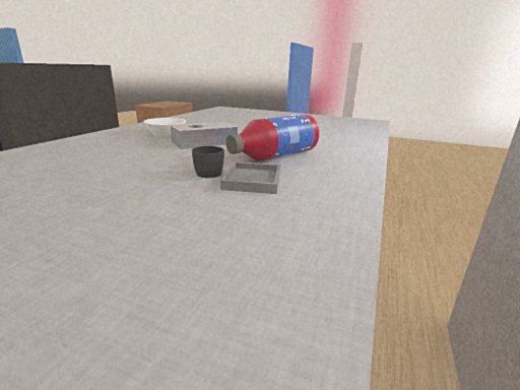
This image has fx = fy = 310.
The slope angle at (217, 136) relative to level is 90°.
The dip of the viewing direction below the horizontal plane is 23°.
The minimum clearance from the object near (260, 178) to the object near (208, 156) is 0.4 inches.
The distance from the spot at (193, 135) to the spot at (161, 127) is 3.8 inches.
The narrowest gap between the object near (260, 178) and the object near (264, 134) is 0.6 inches.
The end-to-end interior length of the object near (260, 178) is 3.0 inches.
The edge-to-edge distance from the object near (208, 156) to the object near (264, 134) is 1.1 inches.
